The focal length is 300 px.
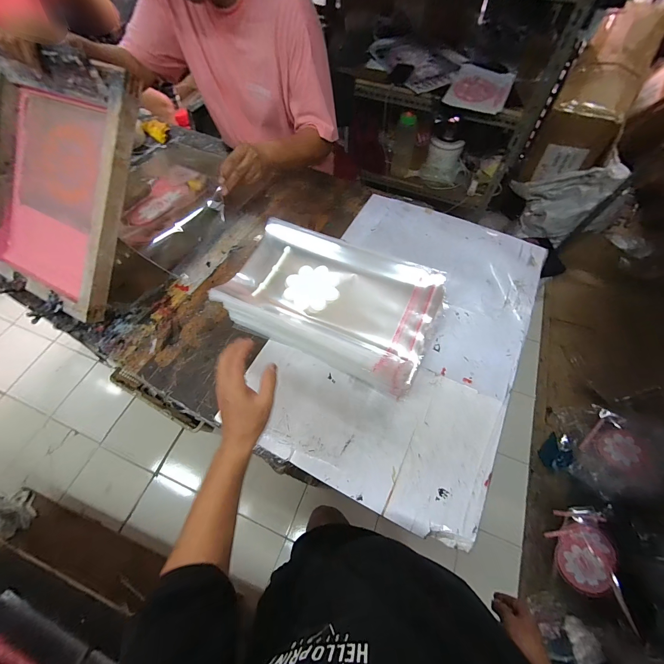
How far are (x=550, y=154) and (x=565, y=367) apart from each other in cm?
97.7

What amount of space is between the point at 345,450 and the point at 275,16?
92.1 cm

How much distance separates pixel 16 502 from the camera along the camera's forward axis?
1167 mm

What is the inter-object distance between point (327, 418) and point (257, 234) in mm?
516

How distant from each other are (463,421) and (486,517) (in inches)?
35.61

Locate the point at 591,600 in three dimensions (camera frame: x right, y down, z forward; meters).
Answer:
(0.846, 0.876, 0.980)

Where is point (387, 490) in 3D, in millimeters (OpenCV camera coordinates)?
(90, 256, 486)

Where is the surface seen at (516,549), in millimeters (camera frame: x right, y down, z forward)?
(675, 795, 1097)

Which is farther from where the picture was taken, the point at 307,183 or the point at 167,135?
the point at 167,135

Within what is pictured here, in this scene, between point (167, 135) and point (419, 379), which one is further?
point (167, 135)

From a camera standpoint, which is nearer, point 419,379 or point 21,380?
point 419,379

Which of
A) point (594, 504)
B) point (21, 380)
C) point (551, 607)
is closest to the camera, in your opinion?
point (551, 607)

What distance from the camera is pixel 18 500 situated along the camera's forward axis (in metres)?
1.172

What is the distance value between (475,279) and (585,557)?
1.118 meters

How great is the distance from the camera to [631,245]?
4.889 ft

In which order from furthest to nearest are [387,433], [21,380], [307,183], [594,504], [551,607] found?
[21,380] → [594,504] → [551,607] → [307,183] → [387,433]

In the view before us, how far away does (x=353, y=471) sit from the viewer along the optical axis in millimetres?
498

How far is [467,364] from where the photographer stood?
0.584 m

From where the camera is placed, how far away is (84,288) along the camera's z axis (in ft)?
1.946

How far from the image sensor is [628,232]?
1.499 metres

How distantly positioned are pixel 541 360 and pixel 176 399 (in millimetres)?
1548

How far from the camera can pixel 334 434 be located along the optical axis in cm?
52.3

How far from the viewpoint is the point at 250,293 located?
629 millimetres
